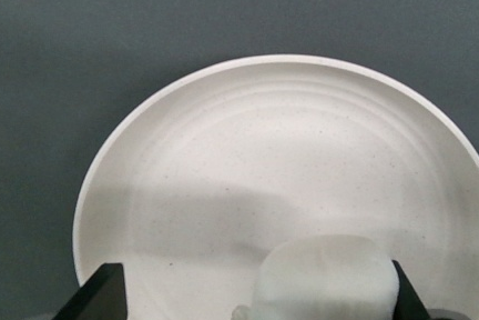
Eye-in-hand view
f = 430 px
Q1. Does the extended centerline of the gripper come within 2.8 cm of the plate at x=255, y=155? True or false?
A1. False.

Q2. Project the fingertip-to-plate vector onto the approach axis: how long is it, in cm? Round it.
A2. The fingertips would come level with the plate after a forward move of 5 cm.

